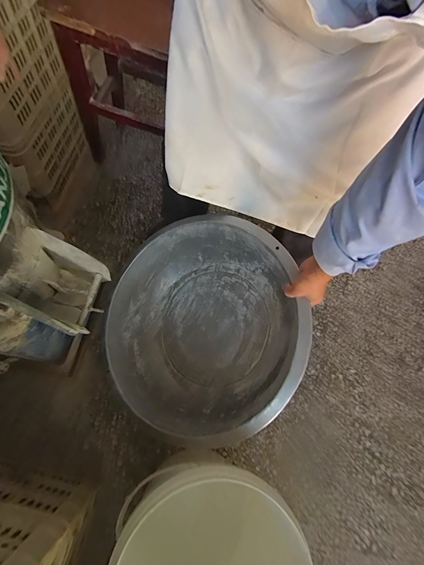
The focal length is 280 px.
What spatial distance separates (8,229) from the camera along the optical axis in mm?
383

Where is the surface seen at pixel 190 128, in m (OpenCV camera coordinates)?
(-0.043, -0.309, 0.566)

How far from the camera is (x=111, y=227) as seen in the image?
100.2cm

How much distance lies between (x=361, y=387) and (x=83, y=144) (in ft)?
4.274

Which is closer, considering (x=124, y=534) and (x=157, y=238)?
(x=124, y=534)

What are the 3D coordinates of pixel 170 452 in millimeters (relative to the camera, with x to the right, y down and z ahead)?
(-114, 463, 769)

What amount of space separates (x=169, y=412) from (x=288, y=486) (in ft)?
1.394

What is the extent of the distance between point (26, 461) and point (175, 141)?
82.7 centimetres

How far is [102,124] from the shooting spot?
111.3 cm

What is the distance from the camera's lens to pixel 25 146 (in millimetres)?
737

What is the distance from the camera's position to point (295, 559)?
0.512 meters

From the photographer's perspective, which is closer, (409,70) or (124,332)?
(409,70)

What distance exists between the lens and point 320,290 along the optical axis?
1.750 ft

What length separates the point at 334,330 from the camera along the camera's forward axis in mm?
989

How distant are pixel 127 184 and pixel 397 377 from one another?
1.199 meters

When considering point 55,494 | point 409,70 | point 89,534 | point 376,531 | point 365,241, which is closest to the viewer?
point 365,241

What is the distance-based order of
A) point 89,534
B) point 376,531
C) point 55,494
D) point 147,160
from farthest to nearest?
point 147,160 > point 376,531 > point 89,534 > point 55,494

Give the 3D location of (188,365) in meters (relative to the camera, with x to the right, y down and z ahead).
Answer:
(-0.066, 0.228, 0.779)

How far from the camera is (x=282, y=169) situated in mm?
570

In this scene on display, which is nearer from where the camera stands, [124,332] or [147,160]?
[124,332]

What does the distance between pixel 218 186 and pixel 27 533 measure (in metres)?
0.700

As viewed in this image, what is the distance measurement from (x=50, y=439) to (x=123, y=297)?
1.338ft

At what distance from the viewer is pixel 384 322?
103.3cm
